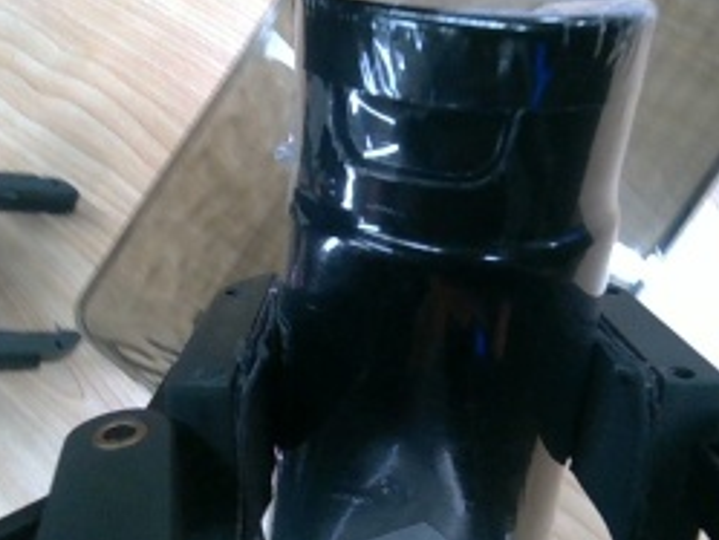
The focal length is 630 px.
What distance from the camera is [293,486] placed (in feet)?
0.28

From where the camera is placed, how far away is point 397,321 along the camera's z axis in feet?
0.23

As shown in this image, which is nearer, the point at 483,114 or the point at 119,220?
the point at 483,114

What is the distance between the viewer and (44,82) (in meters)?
0.35

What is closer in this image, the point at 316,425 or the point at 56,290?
the point at 316,425

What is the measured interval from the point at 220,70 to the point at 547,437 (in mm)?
281

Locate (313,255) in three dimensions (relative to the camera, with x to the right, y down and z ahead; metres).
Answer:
(-0.005, -0.002, 0.074)

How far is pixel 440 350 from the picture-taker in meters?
0.07

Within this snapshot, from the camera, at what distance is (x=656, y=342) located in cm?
8.1

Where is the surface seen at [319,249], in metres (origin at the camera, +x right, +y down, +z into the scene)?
(-0.005, -0.002, 0.074)

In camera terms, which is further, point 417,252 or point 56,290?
point 56,290

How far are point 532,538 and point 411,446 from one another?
25mm

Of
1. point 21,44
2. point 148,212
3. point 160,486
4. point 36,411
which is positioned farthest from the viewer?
point 21,44

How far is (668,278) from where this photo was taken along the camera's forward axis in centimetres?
24.2

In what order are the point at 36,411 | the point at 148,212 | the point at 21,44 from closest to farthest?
1. the point at 148,212
2. the point at 36,411
3. the point at 21,44

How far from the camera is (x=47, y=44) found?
1.164ft

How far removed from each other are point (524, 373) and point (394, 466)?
2.0cm

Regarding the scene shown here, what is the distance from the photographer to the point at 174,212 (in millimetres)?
245

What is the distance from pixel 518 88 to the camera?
2.42 inches

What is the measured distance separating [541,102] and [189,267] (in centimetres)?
23.1

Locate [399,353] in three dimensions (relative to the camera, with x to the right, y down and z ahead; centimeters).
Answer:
(0.5, 1.0, 7.3)

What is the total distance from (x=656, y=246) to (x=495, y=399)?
200 mm

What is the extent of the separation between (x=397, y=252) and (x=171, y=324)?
0.774 feet
